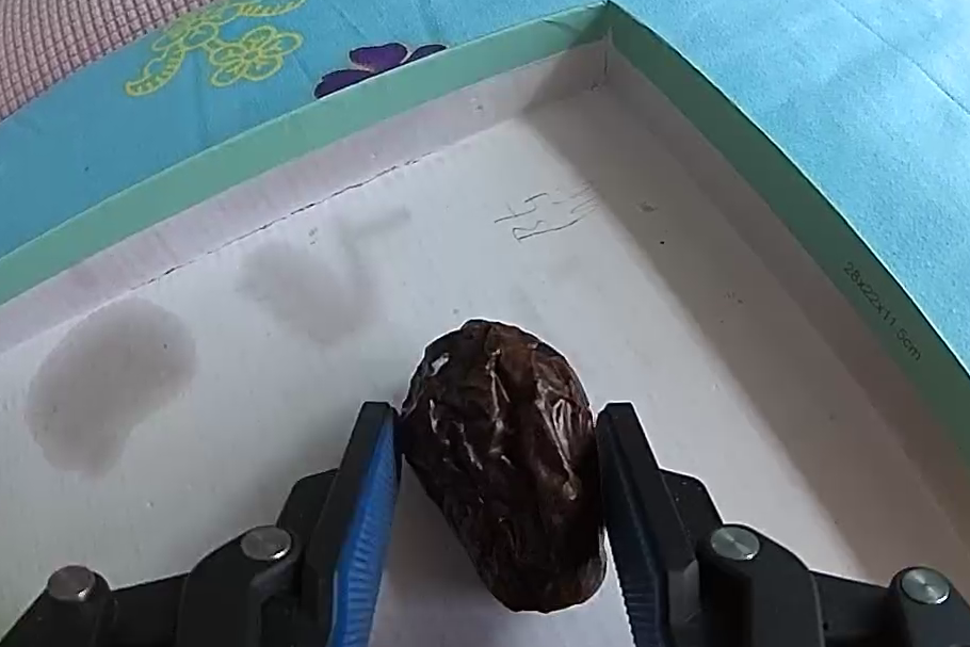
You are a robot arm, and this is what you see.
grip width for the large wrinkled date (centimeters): 3
